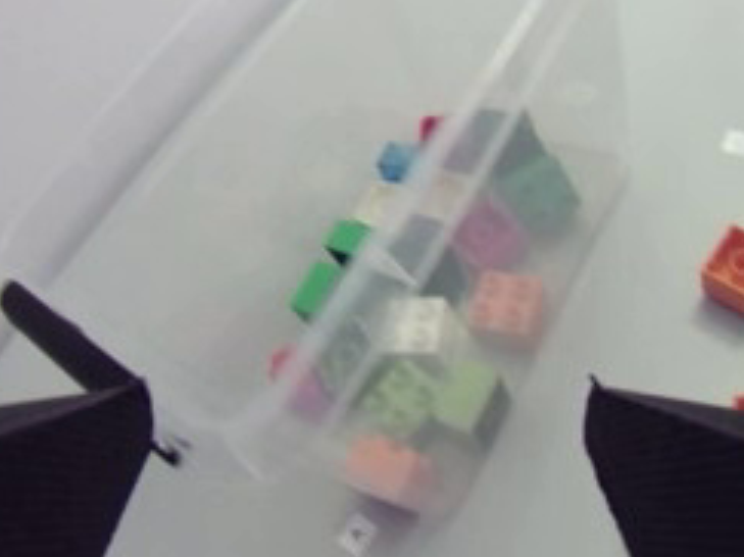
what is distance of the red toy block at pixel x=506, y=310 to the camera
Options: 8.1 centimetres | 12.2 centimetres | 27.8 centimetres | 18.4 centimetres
27.8 centimetres
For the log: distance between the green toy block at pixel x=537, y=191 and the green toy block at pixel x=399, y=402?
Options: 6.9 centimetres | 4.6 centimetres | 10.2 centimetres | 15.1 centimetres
10.2 centimetres
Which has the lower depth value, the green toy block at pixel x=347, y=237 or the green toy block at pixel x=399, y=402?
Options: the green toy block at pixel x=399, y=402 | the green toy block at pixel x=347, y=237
the green toy block at pixel x=399, y=402
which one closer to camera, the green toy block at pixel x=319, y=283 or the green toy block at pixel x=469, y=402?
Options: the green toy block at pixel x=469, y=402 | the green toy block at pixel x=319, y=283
the green toy block at pixel x=469, y=402
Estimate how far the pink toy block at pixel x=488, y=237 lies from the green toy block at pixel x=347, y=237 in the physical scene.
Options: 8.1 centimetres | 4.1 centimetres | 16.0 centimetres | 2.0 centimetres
16.0 centimetres
